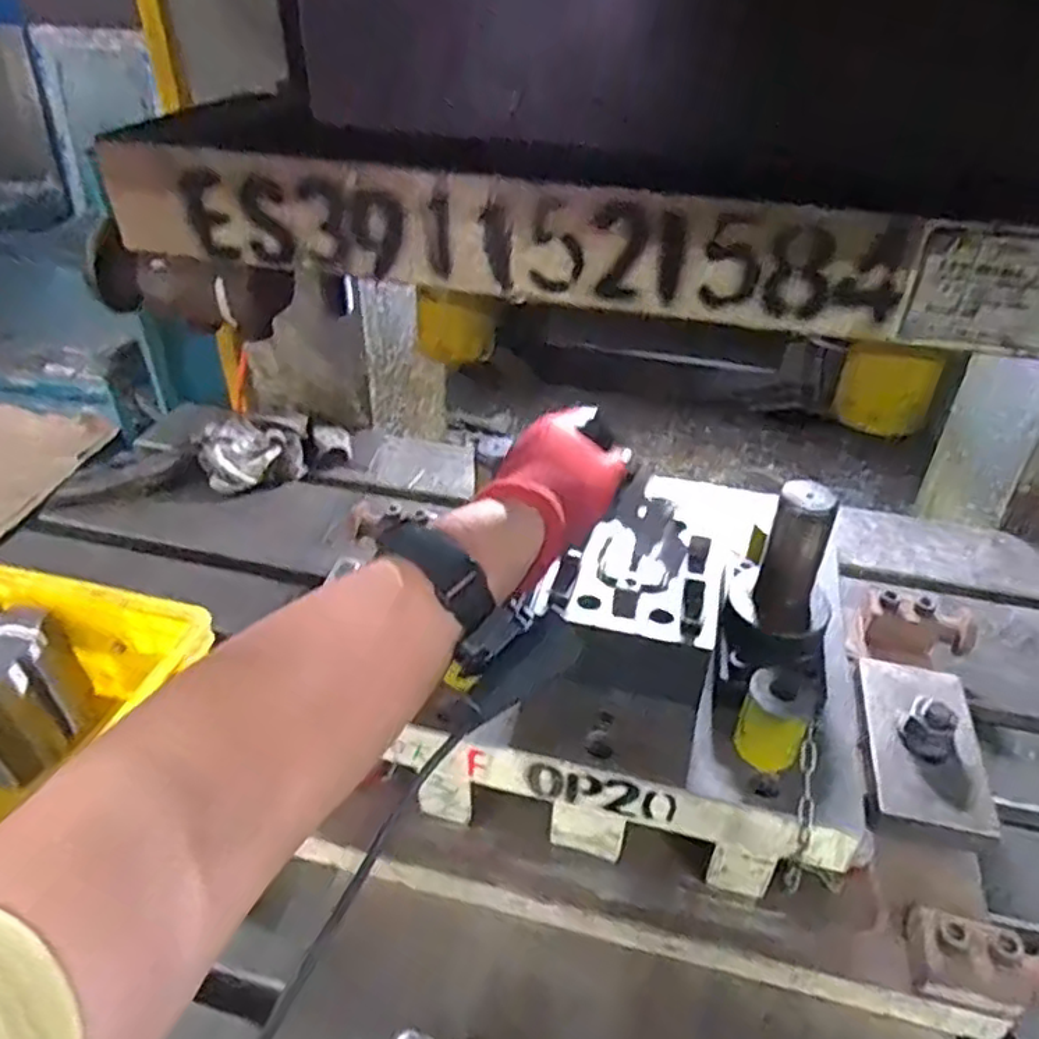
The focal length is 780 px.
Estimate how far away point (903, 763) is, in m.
0.582
